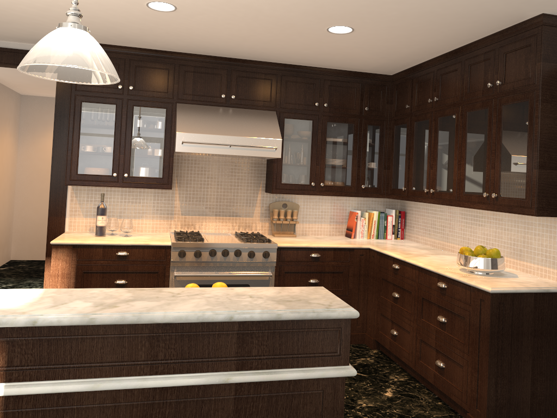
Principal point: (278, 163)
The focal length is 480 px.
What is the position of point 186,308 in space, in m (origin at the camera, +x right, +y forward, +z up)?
(-0.28, 1.45, -0.44)

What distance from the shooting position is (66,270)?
3842mm

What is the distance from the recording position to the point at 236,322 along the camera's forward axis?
146cm

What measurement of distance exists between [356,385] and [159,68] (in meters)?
3.10

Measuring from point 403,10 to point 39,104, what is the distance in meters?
6.49

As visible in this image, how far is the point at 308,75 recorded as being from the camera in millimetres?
4687

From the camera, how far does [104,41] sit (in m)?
4.14

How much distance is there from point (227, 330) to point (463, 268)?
2512mm

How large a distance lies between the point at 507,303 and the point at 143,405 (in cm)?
230

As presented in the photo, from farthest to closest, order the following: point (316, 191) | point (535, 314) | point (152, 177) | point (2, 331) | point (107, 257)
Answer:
1. point (316, 191)
2. point (152, 177)
3. point (107, 257)
4. point (535, 314)
5. point (2, 331)

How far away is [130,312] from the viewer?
4.53 ft

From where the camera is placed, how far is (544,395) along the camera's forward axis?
2.94 metres

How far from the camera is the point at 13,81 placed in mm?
6409

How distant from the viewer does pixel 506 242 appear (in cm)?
361

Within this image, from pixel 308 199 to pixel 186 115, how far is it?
1.55 m

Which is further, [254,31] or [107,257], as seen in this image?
[107,257]

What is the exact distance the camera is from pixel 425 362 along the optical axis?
11.5 feet

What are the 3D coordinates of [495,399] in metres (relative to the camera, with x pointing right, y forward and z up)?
(1.28, 2.84, -1.40)

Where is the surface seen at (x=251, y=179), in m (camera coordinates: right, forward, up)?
(-0.28, 4.84, -0.16)

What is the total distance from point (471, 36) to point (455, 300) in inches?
73.5

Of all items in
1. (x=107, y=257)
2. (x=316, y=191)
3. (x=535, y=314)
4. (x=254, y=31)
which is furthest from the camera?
(x=316, y=191)

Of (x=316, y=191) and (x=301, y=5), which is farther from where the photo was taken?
(x=316, y=191)

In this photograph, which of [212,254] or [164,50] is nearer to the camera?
[212,254]
